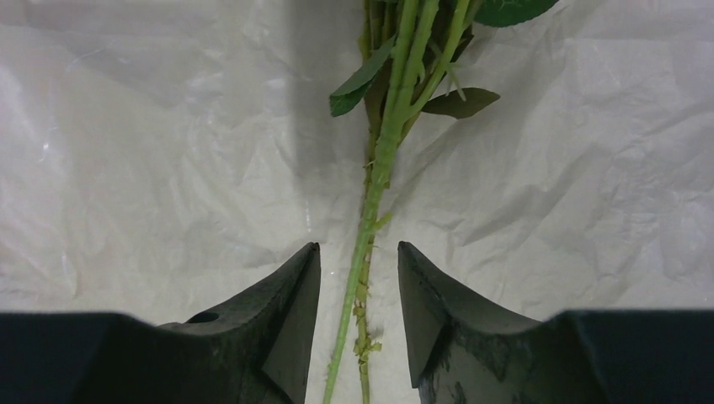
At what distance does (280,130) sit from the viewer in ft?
0.509

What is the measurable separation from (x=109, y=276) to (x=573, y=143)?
10.67 inches

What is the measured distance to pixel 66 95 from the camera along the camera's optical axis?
6.67 inches

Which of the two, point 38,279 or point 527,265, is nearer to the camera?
point 527,265

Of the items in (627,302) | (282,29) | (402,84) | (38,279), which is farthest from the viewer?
(38,279)

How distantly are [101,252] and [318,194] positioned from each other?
6.23 inches

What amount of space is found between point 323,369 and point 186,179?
14.2cm

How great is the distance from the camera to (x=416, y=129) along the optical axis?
0.143 m

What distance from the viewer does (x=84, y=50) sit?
0.156 metres

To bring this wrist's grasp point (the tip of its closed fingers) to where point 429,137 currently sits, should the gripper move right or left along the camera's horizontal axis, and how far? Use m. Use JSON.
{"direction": "right", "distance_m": 0.028}

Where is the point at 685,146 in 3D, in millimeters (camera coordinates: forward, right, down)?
(126, 113, -21)

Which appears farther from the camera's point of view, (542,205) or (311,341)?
(542,205)

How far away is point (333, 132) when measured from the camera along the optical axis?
15.1 cm

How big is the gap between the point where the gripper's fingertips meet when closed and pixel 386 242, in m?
0.028

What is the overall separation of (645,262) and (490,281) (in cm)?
6.2

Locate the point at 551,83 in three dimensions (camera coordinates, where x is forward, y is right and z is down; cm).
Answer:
(12.6, 6.7, -4.3)

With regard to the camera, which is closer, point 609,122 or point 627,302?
point 609,122

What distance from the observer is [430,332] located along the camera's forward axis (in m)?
0.079

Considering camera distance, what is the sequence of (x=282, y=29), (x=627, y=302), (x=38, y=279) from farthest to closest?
1. (x=38, y=279)
2. (x=627, y=302)
3. (x=282, y=29)

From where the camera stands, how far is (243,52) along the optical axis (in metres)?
0.144

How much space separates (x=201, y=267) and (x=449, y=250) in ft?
0.461

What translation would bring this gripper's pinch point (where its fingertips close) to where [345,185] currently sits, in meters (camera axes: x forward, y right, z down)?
(0.013, -0.006, -0.027)

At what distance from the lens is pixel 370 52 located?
127mm

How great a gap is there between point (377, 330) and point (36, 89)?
8.19 inches

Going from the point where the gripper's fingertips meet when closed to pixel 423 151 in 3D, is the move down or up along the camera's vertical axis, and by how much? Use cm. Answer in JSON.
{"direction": "up", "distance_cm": 4.0}

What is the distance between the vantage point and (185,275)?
21.7 centimetres

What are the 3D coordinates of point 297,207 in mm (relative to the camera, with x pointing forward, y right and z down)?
(173, -30, 1)
